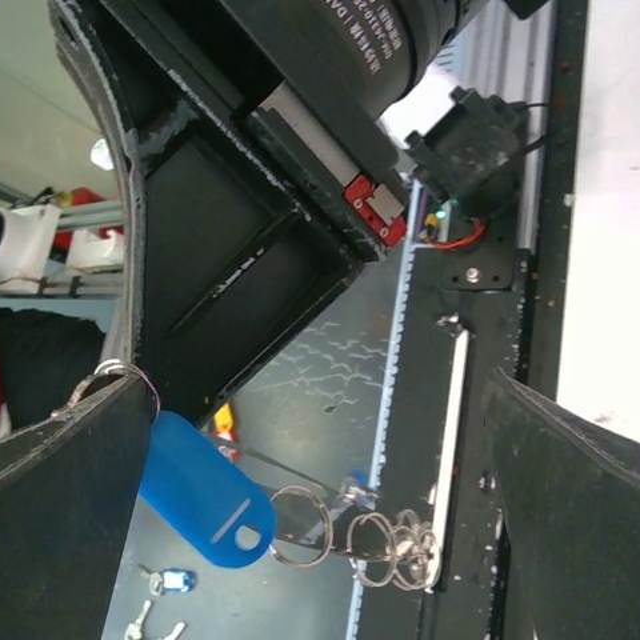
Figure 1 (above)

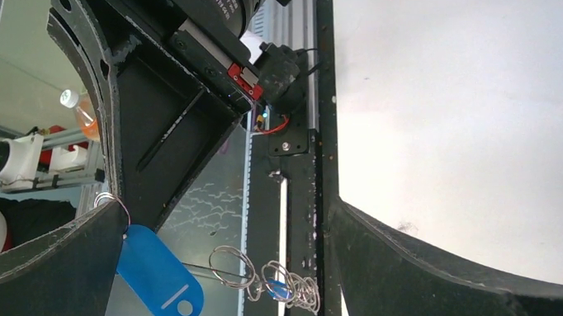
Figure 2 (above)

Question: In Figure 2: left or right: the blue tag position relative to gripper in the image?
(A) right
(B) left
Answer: B

